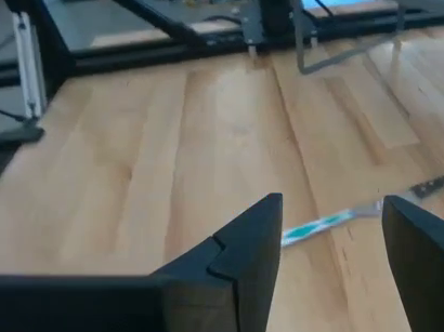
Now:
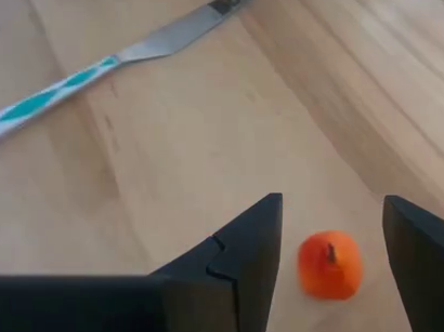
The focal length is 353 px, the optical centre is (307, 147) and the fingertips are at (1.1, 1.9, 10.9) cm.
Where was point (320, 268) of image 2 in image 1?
out of view
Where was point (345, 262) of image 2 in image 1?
out of view
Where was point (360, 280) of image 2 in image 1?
out of view
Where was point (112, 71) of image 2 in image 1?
[349, 219]
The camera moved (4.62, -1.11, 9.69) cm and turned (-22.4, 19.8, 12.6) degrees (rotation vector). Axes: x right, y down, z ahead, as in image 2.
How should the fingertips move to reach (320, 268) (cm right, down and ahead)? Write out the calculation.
Same point in image 1: out of view, so can't triangulate
Depth by eye ~ 14.4 cm
Right of the camera = (x - centre x) * depth / focal length = (320 - 307) * 14.4 / 353 = 0.5 cm
Down from the camera = (y - centre y) * depth / focal length = (268 - 147) * 14.4 / 353 = 4.9 cm
Offset = (right, down, depth) - fingertips = (0.5, 4.9, 14.4) - (1.1, 1.9, 10.9) = (-0.6, 3.0, 3.5) cm
Is that point where the fingertips would close? no
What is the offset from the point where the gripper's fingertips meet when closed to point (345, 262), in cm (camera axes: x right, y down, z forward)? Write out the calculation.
Same point in image 1: out of view, so can't triangulate
Depth by eye ~ 14.6 cm
Right of the camera = (x - centre x) * depth / focal length = (345 - 307) * 14.6 / 353 = 1.6 cm
Down from the camera = (y - centre y) * depth / focal length = (262 - 147) * 14.6 / 353 = 4.8 cm
Offset = (right, down, depth) - fingertips = (1.6, 4.8, 14.6) - (1.1, 1.9, 10.9) = (0.5, 2.9, 3.7) cm
Is that point where the fingertips would close? no
